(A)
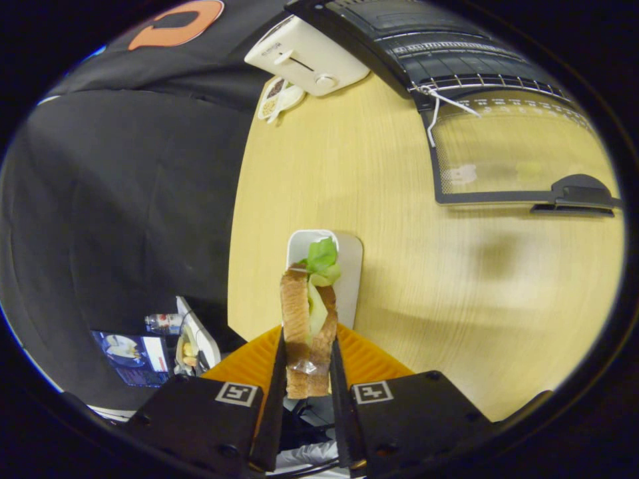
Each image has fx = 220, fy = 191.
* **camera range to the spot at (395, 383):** 6.1 centimeters.
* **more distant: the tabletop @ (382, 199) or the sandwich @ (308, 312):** The tabletop.
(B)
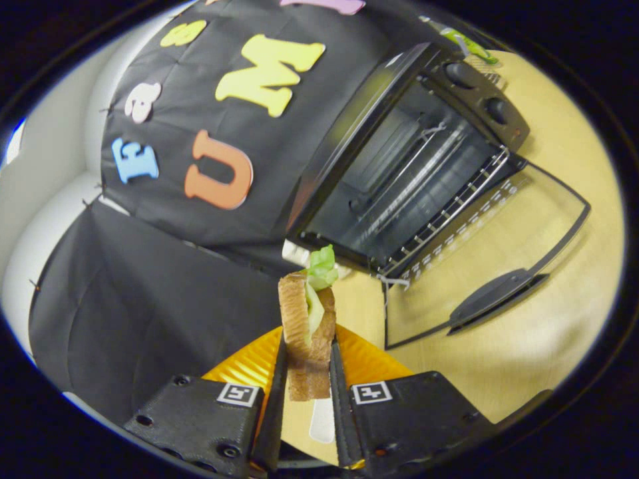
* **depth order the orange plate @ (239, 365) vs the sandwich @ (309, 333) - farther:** The sandwich.
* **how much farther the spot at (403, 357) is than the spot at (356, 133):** 9.5 centimeters.
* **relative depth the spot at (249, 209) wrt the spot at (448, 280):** 48.1 centimeters.
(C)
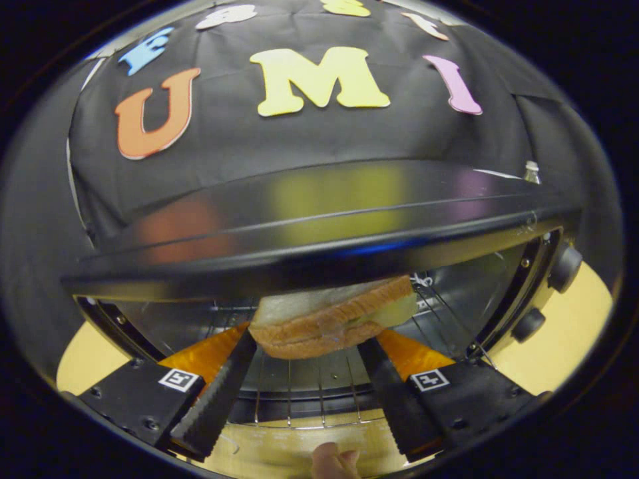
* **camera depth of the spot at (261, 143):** 50.5 centimeters.
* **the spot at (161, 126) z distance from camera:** 42.3 centimeters.
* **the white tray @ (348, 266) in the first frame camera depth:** 21.3 centimeters.
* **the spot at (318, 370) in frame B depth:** 10.8 centimeters.
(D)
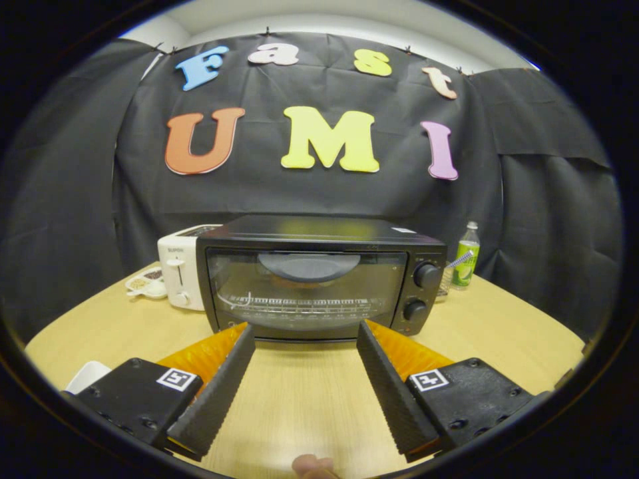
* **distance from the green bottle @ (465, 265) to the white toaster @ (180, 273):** 66.4 centimeters.
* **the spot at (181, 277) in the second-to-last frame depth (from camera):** 6.6 centimeters.
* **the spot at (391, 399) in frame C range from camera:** 6.9 centimeters.
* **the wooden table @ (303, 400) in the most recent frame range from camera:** 18.5 centimeters.
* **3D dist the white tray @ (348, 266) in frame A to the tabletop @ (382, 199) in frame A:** 9.2 centimeters.
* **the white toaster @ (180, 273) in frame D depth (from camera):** 32.4 centimeters.
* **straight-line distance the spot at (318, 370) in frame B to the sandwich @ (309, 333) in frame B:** 3.0 centimeters.
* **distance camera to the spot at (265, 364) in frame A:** 8.8 centimeters.
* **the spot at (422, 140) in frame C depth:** 54.4 centimeters.
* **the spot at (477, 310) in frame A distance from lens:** 14.1 centimeters.
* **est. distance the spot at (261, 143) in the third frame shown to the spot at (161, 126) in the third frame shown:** 32.9 centimeters.
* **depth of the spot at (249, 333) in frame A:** 40.1 centimeters.
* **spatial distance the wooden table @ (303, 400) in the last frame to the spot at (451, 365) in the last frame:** 20.3 centimeters.
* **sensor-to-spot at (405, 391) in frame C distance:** 6.3 centimeters.
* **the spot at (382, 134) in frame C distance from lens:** 52.6 centimeters.
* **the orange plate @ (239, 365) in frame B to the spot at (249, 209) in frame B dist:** 70.8 centimeters.
